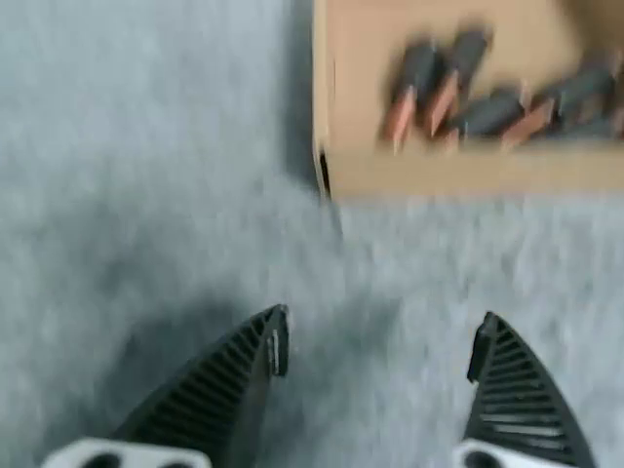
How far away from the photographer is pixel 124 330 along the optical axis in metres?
0.172

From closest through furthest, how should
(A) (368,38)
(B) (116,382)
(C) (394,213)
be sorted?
(B) (116,382) → (C) (394,213) → (A) (368,38)

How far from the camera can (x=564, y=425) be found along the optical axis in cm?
8.0

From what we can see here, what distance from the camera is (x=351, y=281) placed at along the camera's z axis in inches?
6.91

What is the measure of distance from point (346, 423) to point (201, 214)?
10.6 cm

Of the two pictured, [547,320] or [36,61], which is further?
[36,61]

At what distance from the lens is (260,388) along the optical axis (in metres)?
0.106

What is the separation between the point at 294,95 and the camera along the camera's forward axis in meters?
0.228

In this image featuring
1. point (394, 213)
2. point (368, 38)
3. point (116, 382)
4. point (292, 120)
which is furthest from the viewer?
point (368, 38)

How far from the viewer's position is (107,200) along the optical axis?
0.665 ft

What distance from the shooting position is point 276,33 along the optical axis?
9.98 inches

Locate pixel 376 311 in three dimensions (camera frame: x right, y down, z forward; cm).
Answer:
(2.0, 3.0, 16.9)

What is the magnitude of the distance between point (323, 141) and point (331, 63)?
0.244 feet

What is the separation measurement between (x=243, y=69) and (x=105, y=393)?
6.74 inches

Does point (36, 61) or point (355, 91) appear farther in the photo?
point (36, 61)

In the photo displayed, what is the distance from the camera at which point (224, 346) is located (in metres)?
0.106

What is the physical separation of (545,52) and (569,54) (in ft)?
0.040

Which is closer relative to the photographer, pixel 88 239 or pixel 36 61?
pixel 88 239

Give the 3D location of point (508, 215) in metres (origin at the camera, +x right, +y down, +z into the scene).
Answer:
(0.078, -0.008, 0.185)

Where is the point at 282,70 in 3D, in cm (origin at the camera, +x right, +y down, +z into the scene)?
(-2.2, -8.9, 23.8)

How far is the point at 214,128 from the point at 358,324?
0.122 meters

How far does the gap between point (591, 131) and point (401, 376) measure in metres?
0.130

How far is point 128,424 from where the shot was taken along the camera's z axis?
0.261 ft
